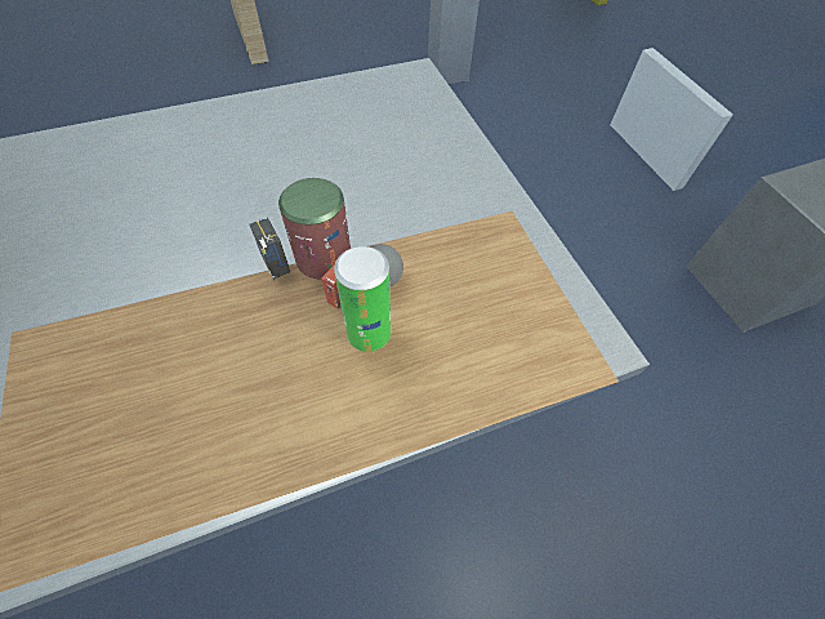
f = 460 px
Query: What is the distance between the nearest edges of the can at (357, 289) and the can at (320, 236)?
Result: 3 inches.
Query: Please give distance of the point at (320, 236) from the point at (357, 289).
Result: 5 inches.
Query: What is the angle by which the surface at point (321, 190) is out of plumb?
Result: 90 deg.
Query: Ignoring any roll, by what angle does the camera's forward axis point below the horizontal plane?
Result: 57 deg.
